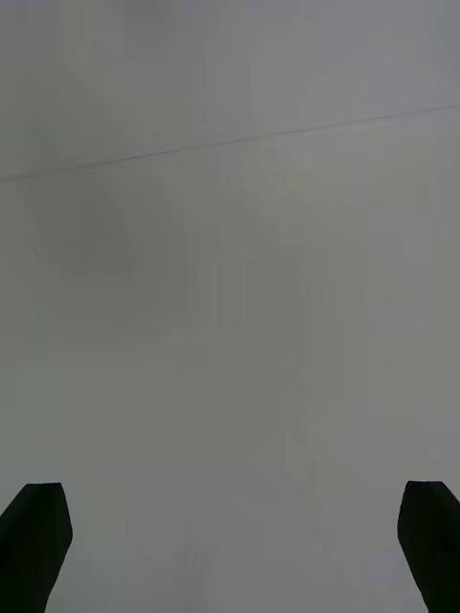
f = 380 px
how far is the point at [217, 149] from the point at [440, 262] in real life
=> 18.6 centimetres
Depth to the point at [336, 475], please.
=> 25.9 centimetres
Roughly how far is the point at [178, 569] from the point at [333, 386] in the actual scene?
=> 16.4 centimetres
i need the depth for the point at [178, 569]
=> 25.4 centimetres
How far would I have to move to get from the point at [189, 469] to the point at [336, 475] in a straight line?
=> 10.2 centimetres
Can you tell how far the point at [217, 149] is from the camera?
=> 28.7 centimetres
What's the depth of the point at [440, 262] in this frame?
=> 27.4 centimetres
